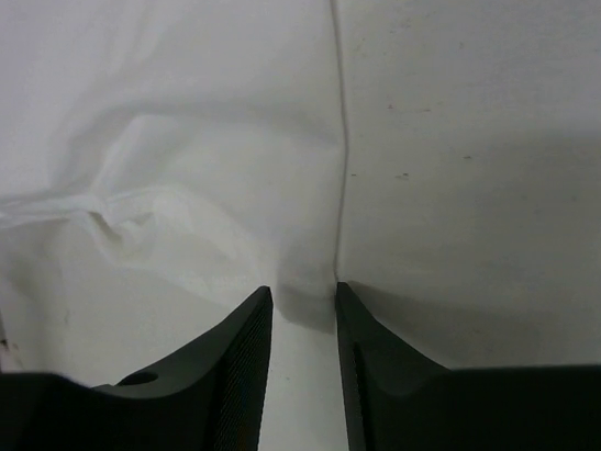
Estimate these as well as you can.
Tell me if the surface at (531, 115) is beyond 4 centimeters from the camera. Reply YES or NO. YES
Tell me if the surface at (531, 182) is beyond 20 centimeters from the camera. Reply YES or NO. NO
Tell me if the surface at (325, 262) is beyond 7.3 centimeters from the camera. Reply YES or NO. YES
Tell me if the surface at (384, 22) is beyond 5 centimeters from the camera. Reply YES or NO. YES
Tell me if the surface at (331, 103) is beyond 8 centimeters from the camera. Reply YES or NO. YES
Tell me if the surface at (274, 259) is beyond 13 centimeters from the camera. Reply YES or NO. YES
